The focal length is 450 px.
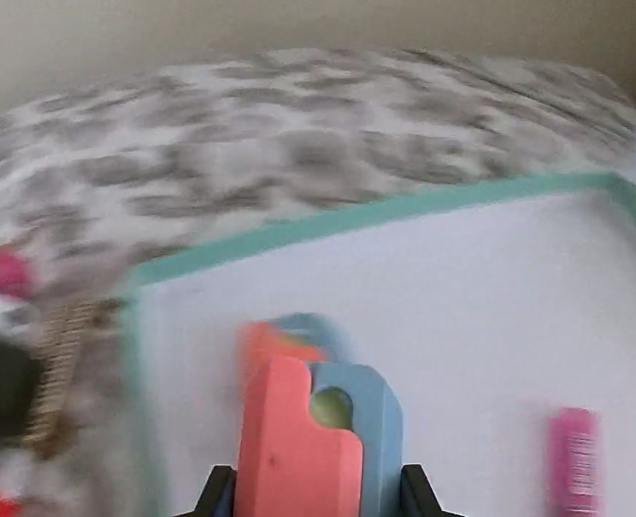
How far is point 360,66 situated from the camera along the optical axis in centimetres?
39.1

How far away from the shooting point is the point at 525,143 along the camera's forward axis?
30.8 centimetres

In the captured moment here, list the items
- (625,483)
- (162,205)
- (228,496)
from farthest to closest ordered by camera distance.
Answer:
(162,205), (625,483), (228,496)

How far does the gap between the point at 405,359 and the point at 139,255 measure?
16.0 cm

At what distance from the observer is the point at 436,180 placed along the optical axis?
0.921 feet

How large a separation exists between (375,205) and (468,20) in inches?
14.07

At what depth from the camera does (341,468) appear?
0.094 meters

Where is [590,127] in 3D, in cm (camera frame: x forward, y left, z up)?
(33.5, -23.4, 12.8)

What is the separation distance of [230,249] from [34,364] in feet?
0.370

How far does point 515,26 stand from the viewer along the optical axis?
43.7 cm

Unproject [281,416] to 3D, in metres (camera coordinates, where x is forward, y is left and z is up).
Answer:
(0.101, 0.009, -0.037)

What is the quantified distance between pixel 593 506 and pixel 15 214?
1.316 ft

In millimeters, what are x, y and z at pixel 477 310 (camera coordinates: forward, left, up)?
(210, -78, -23)

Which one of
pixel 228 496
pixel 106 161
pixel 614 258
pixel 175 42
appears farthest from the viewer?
pixel 175 42

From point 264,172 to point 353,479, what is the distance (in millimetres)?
225

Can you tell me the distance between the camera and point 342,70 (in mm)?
388

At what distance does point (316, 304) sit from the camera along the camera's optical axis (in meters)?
0.216

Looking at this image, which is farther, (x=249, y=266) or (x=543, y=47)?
(x=543, y=47)

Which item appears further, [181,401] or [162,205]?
[162,205]

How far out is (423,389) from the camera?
0.184m

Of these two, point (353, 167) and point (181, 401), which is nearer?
point (181, 401)

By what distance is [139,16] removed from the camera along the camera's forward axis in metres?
0.421

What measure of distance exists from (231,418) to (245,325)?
4.7 cm
